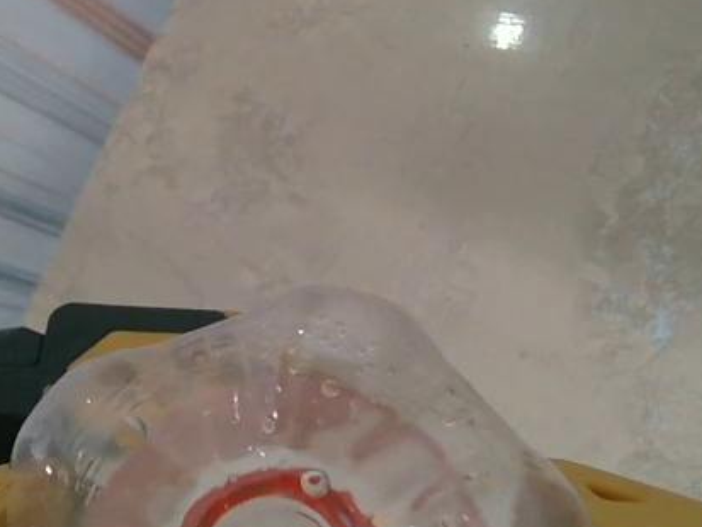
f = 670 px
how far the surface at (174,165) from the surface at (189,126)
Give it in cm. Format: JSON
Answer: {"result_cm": 3.9}
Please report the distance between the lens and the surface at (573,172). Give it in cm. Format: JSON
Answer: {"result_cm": 40.3}
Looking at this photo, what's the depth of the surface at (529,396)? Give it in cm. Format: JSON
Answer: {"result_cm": 38.1}
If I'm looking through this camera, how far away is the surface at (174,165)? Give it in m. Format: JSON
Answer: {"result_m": 0.597}
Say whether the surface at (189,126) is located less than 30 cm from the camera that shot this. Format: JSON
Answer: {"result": false}
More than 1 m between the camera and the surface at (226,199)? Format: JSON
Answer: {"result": false}
